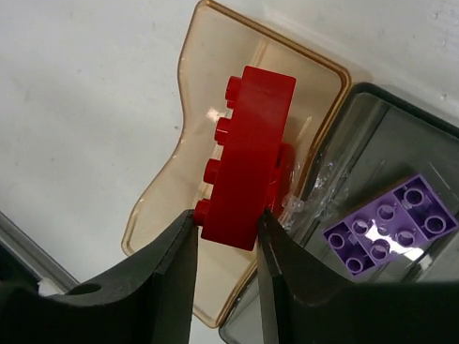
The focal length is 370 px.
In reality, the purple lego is 3 cm wide.
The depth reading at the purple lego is 18 cm.
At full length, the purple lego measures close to 6 cm.
